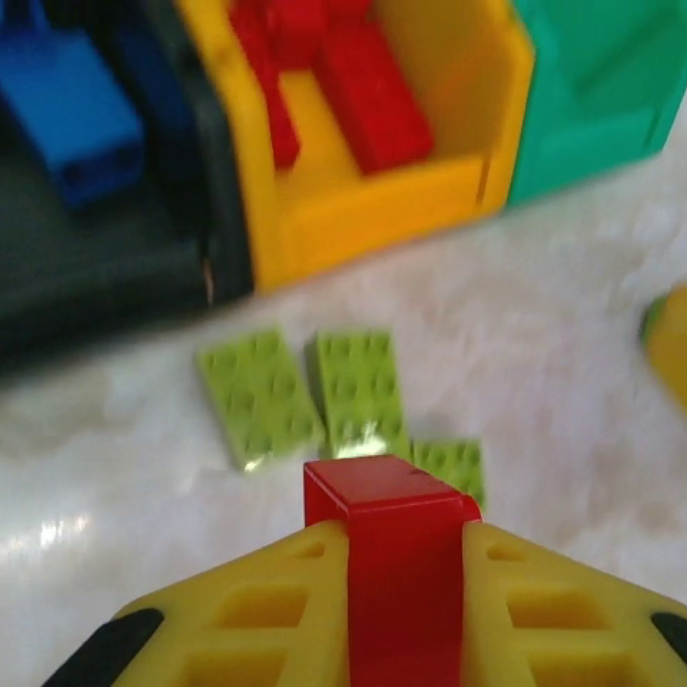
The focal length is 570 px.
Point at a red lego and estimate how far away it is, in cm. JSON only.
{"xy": [379, 118], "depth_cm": 24.3}
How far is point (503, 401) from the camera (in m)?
0.268
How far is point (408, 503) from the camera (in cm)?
8.7
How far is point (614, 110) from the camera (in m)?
0.311
